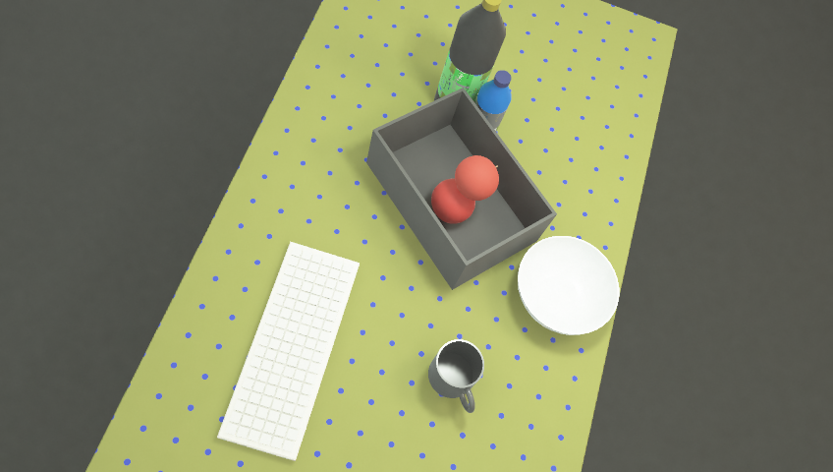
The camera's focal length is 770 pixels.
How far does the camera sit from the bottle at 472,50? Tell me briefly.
1.36 metres or so.
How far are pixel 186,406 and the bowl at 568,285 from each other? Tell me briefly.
roughly 0.71 metres
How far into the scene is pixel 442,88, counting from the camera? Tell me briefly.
It's 1.50 metres away.
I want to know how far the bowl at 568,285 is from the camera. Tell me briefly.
It's about 1.44 metres away.
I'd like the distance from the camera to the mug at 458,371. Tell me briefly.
1.34 metres.
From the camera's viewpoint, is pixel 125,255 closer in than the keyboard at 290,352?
no
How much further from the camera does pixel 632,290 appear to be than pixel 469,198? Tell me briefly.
Approximately 0.82 metres.
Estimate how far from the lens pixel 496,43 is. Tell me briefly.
About 1.35 metres from the camera.
